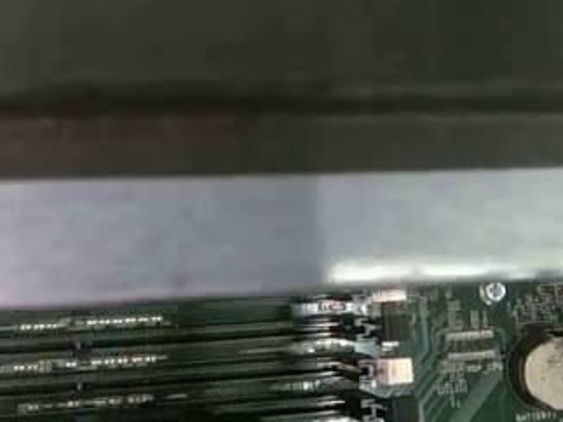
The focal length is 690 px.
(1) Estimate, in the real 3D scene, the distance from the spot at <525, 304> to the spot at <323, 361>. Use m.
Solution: 0.065
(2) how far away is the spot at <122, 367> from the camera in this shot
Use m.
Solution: 0.177
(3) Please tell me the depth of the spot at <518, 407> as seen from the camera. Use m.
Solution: 0.212
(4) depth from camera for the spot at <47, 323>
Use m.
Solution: 0.167
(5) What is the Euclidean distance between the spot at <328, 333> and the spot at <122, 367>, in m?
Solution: 0.056
